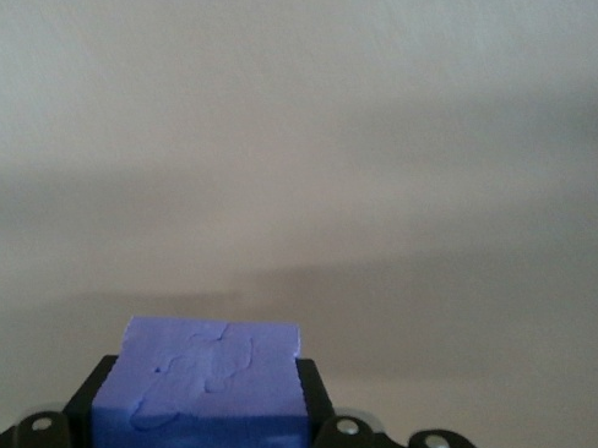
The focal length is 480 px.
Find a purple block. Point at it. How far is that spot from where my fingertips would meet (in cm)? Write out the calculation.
Where the fingertips would meet: at (208, 395), depth ~ 16.4 cm
Purple block: at (200, 415), depth ~ 12.6 cm
Forward = object depth - fingertip depth = 12.6 - 16.4 = -3.8 cm
Right of the fingertips ~ 0.0 cm
Down from the fingertips ~ -0.9 cm
Straight-line distance = sqrt(forward**2 + right**2 + down**2) = sqrt((-3.8)**2 + 0.0**2 + (-0.9)**2) = 3.9 cm
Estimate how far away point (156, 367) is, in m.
0.14
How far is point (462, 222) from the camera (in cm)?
22.9
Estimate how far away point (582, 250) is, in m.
0.23
